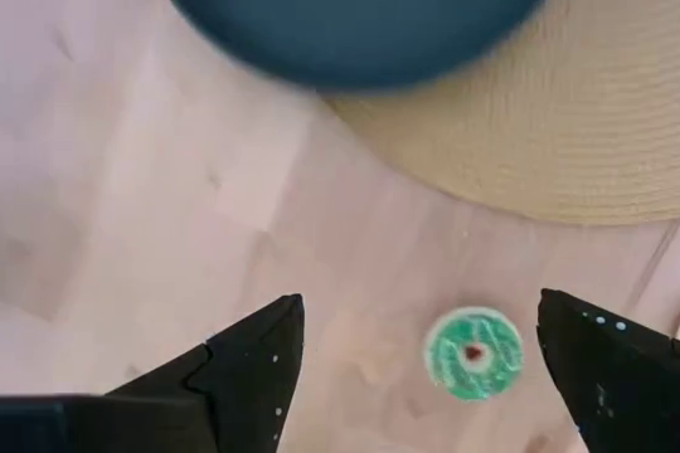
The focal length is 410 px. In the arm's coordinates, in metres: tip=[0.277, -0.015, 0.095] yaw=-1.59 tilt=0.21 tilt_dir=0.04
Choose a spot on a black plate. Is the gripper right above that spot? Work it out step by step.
Black plate: pixel (333, 44)
Where the gripper would land: (402, 240)
Error right in the picture: about -0.033 m
Error up in the picture: about 0.093 m
Picture right, in the arm's axes = (cos(yaw), sin(yaw)) = (cos(-1.59), sin(-1.59)) = (-0.019, -1.000)
Picture up, in the arm's axes = (-sin(yaw), cos(yaw)) = (1.000, -0.019)
Move = error right * picture right + error up * picture up = -0.033 * (-0.019, -1.000) + 0.093 * (1.000, -0.019) = (0.094, 0.031) m
Target = tip + move = (0.277, -0.015) + (0.094, 0.031) = (0.371, 0.016) m
Length of the move = sqrt(0.094^2 + 0.031^2) = 0.099 m
Lined up (within 0.02 m)? 0.099 >= 0.02, so no
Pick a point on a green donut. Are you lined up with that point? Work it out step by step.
Green donut: pixel (472, 344)
Where the gripper would land: (402, 240)
Error right in the picture: about 0.034 m
Error up in the picture: about -0.050 m
Picture right, in the arm's axes = (cos(yaw), sin(yaw)) = (cos(-1.59), sin(-1.59)) = (-0.019, -1.000)
Picture up, in the arm's axes = (-sin(yaw), cos(yaw)) = (1.000, -0.019)
Move = error right * picture right + error up * picture up = 0.034 * (-0.019, -1.000) + (-0.050) * (1.000, -0.019) = (-0.051, -0.033) m
Target = tip + move = (0.277, -0.015) + (-0.051, -0.033) = (0.226, -0.048) m
Length of the move = sqrt((-0.051)^2 + (-0.033)^2) = 0.061 m
Lined up (within 0.02 m)? 0.061 >= 0.02, so no
